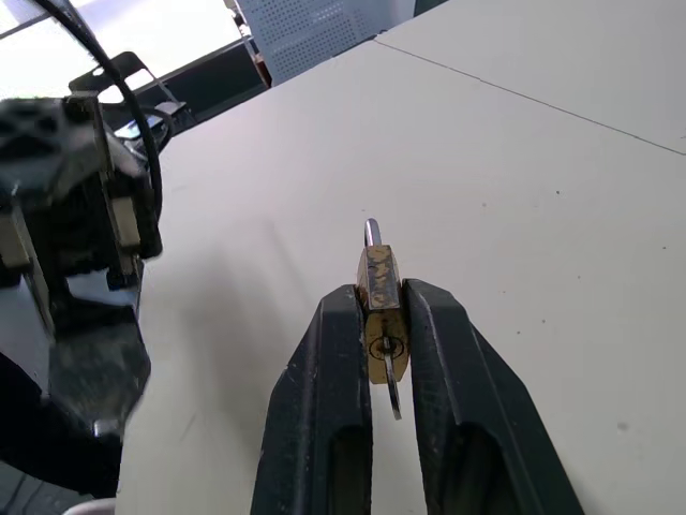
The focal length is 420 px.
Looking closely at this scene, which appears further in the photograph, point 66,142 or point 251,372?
point 251,372

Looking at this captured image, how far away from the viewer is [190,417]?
24.4cm

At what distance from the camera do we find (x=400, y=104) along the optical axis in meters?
0.45

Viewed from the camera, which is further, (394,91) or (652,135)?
(394,91)

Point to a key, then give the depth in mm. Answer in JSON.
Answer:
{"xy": [393, 395], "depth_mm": 102}

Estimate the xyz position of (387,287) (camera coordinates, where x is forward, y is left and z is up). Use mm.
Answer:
(94, -11, -7)

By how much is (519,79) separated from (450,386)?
0.41 metres

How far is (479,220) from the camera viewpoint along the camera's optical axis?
274 mm

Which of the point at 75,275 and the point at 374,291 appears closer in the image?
the point at 374,291

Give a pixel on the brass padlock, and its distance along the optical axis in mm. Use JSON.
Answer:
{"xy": [379, 312], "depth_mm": 89}

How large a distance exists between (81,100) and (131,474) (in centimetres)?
20.1

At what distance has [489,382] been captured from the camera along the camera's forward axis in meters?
0.07

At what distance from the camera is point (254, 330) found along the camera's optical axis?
0.28 meters

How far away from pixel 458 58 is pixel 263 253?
0.34 metres

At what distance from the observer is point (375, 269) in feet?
0.32

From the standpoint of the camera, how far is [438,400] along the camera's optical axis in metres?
0.07

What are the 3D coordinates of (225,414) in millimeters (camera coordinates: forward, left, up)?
(237, 65, -90)

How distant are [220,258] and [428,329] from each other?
30.4 centimetres

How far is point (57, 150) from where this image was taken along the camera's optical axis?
115 millimetres
